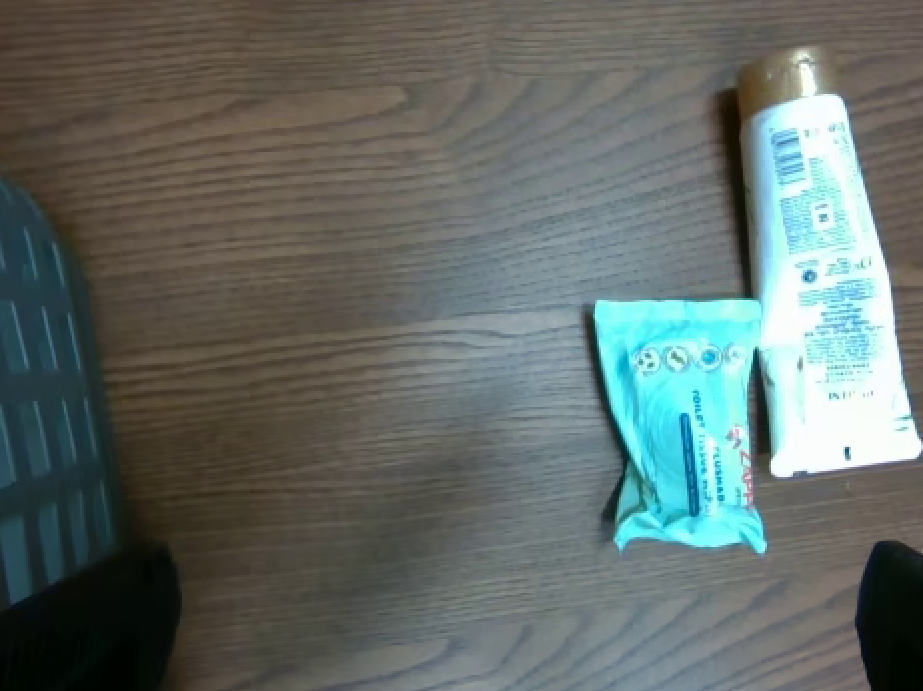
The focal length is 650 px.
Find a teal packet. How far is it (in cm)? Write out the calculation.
Location: (676, 344)
Endpoints: (677, 300), (684, 544)
Apparent span = √((684 - 677)² + (544 - 300)²) = 244 px
Actual span ≈ 12.1 cm
Distance = focal length × actual span / apparent span = 650 × 12.1 / 244 = 32.2 cm
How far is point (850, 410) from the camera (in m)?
0.319
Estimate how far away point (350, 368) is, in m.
0.328
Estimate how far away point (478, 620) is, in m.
0.332
